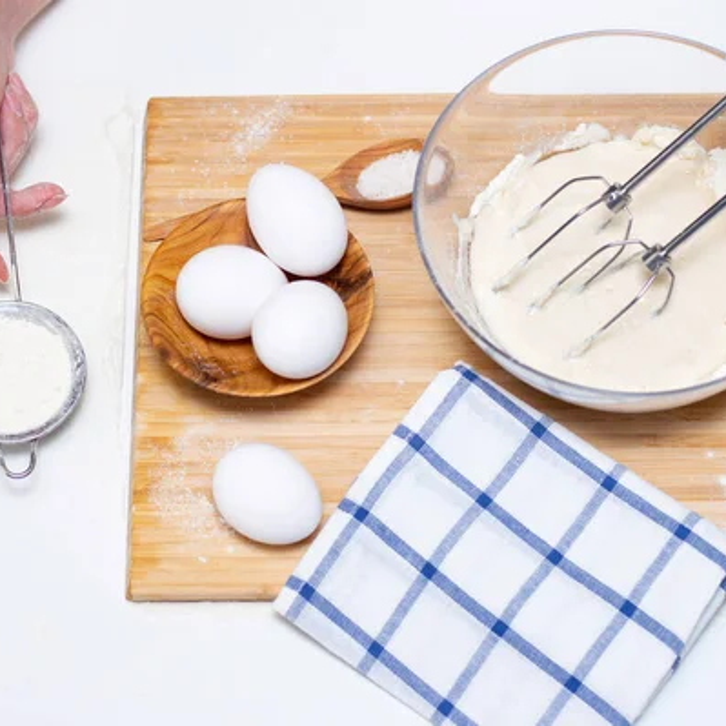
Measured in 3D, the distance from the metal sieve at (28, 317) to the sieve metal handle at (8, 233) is 6.8 cm.
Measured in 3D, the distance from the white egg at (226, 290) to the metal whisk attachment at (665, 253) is 21.6 cm.
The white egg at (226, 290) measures 4.7 cm across.
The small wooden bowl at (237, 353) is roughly 11.5 cm across.
